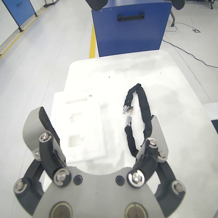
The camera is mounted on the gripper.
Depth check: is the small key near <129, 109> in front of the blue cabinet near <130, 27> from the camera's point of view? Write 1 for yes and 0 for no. 1
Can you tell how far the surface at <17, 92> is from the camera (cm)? 138 centimeters, roughly.
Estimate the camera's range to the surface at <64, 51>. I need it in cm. Somewhere near 184 centimeters.
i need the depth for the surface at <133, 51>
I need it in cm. 66 centimeters from the camera.
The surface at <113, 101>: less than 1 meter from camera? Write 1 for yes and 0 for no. 1
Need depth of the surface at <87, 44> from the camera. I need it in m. About 1.90 meters from the camera.
